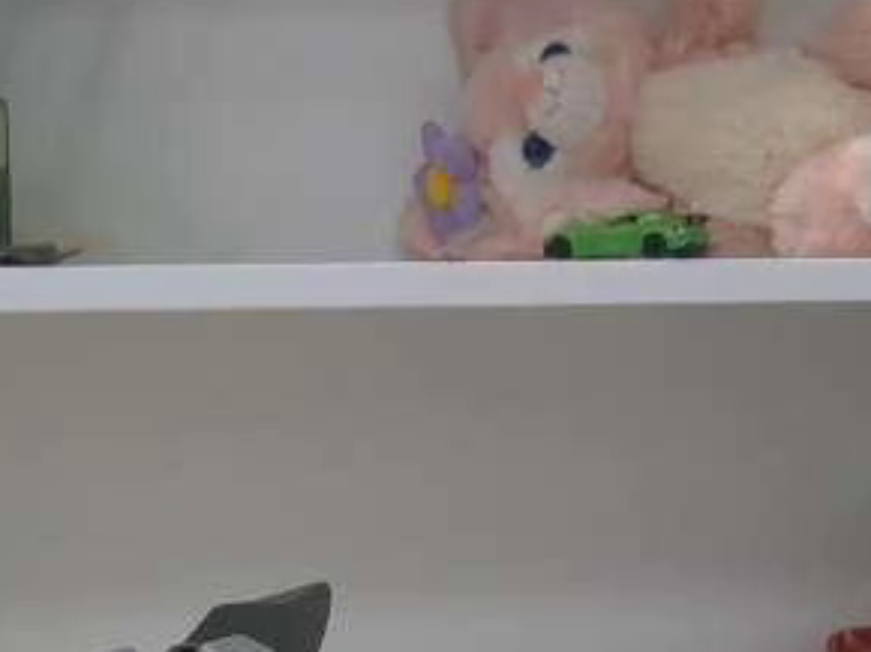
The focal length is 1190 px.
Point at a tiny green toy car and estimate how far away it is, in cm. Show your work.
Pixel: (641, 235)
Edges: (554, 235), (707, 235)
Apparent span = 707 - 554 = 153 px
Actual span ≈ 7.4 cm
Distance = focal length * actual span / apparent span = 1190 * 7.4 / 153 = 57.6 cm
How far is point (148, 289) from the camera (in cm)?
47.5
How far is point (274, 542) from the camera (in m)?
0.723
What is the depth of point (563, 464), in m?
0.732
